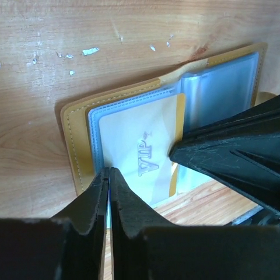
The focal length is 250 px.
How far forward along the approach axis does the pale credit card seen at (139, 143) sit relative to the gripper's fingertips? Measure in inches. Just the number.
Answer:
0.6
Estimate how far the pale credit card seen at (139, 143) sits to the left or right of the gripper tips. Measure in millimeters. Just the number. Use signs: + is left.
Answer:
-19
